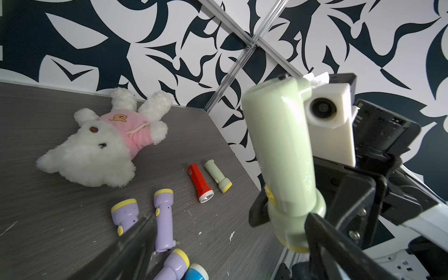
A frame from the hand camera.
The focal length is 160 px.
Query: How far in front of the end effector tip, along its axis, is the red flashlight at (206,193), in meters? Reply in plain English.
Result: Along the gripper's pointing direction, the red flashlight at (206,193) lies ahead of the fingertips by 0.286m.
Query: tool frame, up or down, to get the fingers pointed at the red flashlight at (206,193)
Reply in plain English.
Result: For pointing at the red flashlight at (206,193), the required vertical shift in the tool frame is down.
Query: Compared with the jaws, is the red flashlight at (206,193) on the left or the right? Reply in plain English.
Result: The side of the gripper that the red flashlight at (206,193) is on is the left.
